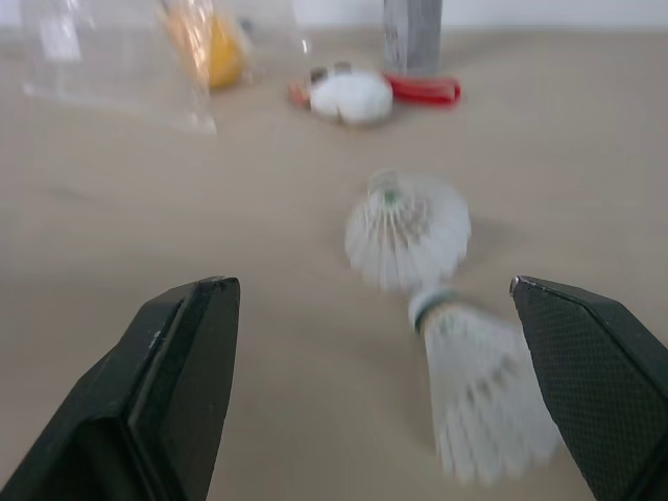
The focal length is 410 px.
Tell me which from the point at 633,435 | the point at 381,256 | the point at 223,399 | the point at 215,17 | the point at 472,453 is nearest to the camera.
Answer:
the point at 633,435

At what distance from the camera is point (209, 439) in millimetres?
72

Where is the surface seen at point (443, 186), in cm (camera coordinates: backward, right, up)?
(-23.5, 6.2, 3.8)

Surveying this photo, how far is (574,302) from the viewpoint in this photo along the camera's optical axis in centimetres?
7.7

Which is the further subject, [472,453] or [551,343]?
[472,453]

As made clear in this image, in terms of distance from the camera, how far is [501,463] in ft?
0.46

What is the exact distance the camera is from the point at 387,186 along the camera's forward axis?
0.812 feet

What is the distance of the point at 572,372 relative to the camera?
77mm

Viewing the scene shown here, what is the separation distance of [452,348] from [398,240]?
7.6cm

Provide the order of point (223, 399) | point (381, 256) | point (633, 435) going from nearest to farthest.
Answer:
point (633, 435) → point (223, 399) → point (381, 256)

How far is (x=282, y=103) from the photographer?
1.360 feet

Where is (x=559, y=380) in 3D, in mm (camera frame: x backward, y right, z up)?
(-81, 45, -26)

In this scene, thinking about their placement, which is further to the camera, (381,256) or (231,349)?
(381,256)

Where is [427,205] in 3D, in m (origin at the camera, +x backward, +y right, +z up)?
(-0.228, 0.052, 0.026)

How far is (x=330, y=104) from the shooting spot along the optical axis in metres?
0.36

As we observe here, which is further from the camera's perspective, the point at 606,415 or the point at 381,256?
the point at 381,256

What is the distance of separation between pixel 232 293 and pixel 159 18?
1.505 feet

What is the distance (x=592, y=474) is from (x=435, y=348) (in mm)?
105

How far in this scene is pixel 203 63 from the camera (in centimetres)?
42.8

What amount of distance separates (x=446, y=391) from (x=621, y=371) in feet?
0.35

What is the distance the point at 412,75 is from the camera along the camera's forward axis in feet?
1.42

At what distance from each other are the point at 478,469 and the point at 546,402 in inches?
2.74
